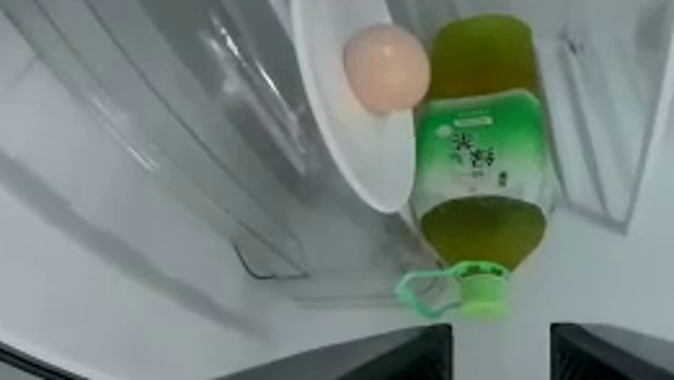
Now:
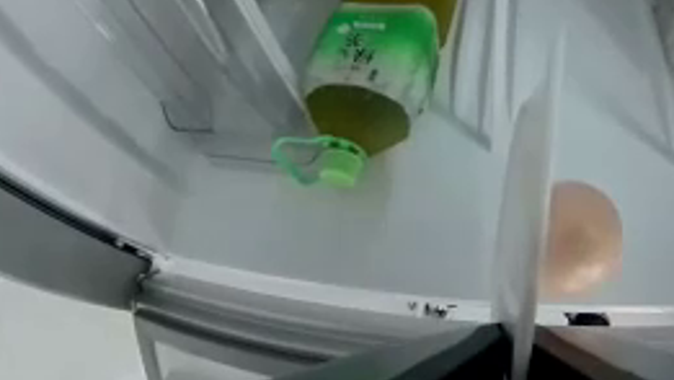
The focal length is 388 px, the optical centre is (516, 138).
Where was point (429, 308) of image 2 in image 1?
out of view
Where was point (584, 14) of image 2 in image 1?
[665, 64]
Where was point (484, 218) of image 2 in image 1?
[643, 311]
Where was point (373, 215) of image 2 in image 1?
[517, 337]
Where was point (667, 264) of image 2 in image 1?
out of view
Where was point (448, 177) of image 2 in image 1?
[589, 274]
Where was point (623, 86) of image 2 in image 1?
out of view
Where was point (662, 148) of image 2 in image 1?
out of view
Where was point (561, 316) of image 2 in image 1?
out of view
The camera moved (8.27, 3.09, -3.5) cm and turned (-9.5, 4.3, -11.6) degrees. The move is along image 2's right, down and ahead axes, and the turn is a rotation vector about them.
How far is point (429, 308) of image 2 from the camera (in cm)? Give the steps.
In image 1: out of view, so can't triangulate
Depth ~ 30.8 cm
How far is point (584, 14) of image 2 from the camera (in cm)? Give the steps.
In image 1: (665, 64)
Lens distortion: too large to triangulate
Depth ~ 48.6 cm
